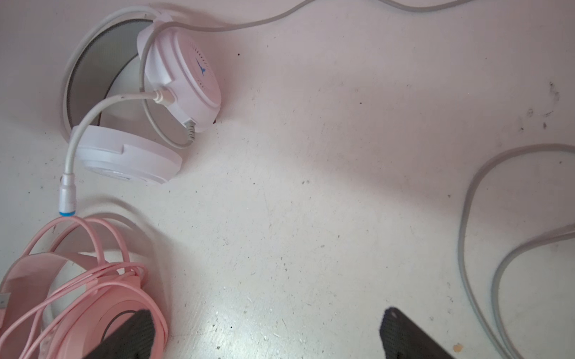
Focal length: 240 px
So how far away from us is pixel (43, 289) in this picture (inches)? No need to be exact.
11 in

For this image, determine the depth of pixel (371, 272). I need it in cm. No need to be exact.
23 cm

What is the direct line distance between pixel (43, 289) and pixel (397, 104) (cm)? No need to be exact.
46 cm

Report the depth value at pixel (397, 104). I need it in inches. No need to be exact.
10 in

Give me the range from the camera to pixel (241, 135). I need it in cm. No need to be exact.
28 cm

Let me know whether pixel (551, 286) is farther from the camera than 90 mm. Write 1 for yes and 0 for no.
1

